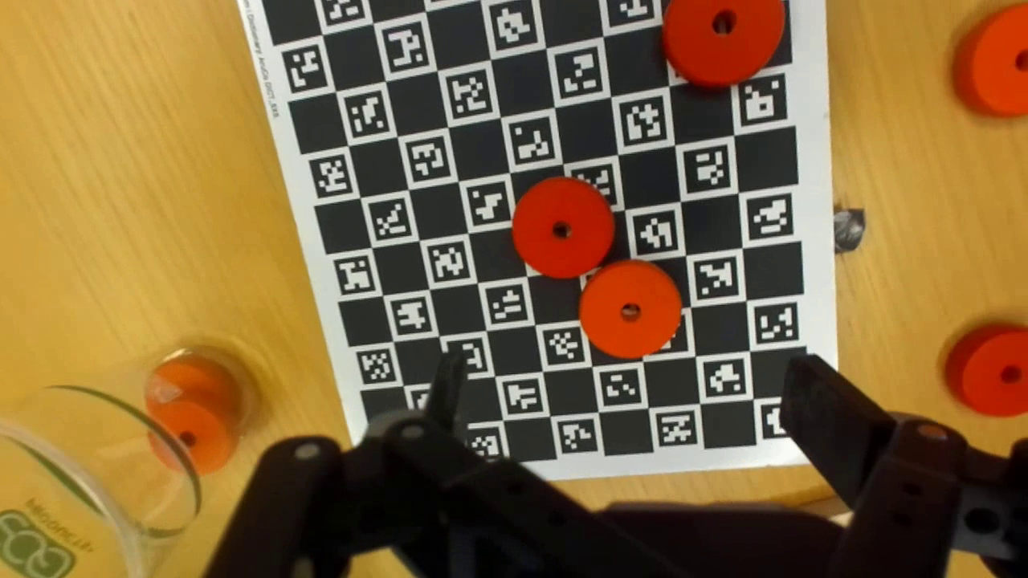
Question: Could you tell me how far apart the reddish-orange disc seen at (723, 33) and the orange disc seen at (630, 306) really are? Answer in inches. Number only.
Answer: 3.8

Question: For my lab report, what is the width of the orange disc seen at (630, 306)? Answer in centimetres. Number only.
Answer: 3.6

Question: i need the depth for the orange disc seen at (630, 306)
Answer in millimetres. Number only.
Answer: 222

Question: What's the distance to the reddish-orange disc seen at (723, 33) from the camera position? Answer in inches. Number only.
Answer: 7.5

